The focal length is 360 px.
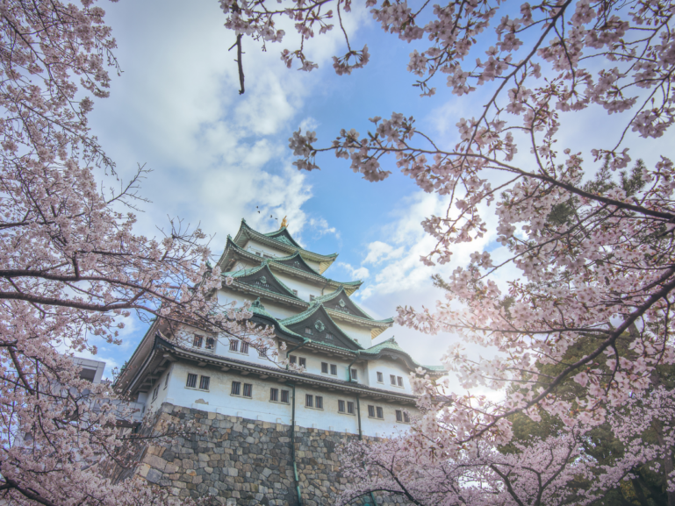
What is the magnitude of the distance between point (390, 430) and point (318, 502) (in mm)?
5704

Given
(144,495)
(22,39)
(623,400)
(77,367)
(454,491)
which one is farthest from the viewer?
(454,491)

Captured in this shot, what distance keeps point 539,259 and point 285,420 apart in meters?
14.7

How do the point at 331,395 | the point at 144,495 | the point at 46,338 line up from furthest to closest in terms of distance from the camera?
the point at 331,395 > the point at 144,495 > the point at 46,338

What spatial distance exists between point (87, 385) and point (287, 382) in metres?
10.3

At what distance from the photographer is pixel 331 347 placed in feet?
64.4

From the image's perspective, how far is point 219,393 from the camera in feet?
51.1

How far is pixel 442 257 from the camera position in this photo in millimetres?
5075

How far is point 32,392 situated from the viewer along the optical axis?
249 inches

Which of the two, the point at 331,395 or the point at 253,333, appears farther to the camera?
the point at 331,395

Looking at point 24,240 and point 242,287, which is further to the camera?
point 242,287

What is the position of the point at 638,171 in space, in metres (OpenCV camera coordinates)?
(14.43, -3.92, 18.12)

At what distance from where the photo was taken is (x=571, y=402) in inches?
272

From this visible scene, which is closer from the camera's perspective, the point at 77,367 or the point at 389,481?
the point at 77,367

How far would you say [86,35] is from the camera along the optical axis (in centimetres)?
537

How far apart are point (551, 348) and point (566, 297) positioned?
82cm

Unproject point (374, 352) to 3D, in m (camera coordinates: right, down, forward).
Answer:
(1.99, 5.56, 20.38)

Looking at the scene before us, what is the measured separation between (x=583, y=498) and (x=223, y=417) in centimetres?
1637

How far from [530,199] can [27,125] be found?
7649 mm

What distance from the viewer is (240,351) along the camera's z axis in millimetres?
16991

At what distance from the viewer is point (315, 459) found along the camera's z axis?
15997 mm

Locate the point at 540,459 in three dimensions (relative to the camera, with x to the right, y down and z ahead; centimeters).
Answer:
(755, 777, 1393)

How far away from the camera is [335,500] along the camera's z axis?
14.9m
